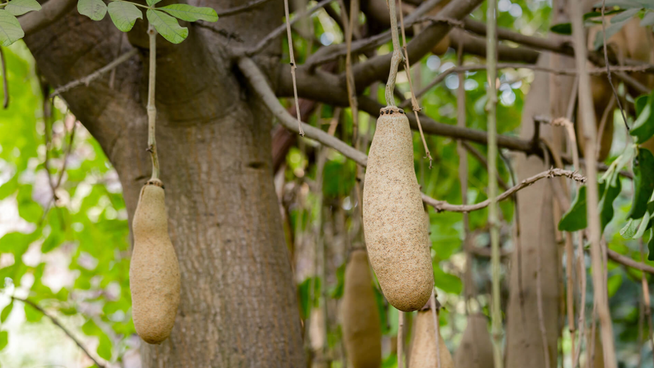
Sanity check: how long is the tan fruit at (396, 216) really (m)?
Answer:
Approx. 0.335 m.
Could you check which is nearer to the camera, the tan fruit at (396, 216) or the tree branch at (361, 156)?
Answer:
The tan fruit.
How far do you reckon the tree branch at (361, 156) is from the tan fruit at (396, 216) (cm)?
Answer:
Approx. 45.9 cm.
